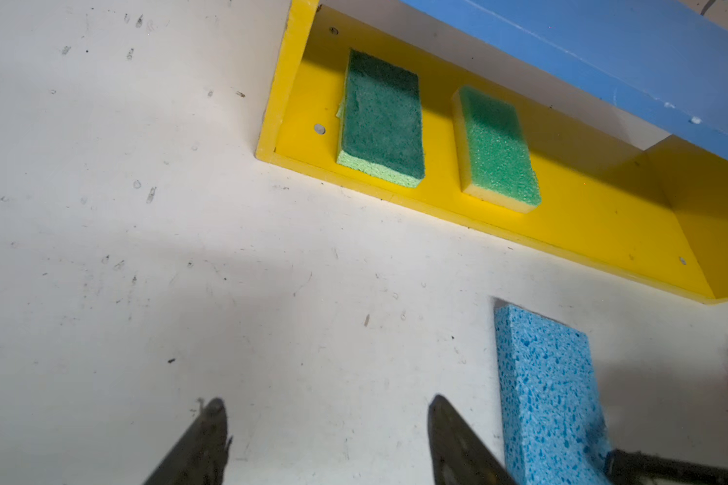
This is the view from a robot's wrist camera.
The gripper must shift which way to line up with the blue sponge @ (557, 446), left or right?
Right

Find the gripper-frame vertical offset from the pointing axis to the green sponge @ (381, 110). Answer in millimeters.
Up by 43 millimeters

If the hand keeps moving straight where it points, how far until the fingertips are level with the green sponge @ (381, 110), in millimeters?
219 millimeters

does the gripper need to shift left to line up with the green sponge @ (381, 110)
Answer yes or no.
No

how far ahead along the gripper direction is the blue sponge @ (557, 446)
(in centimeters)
6.7 centimeters

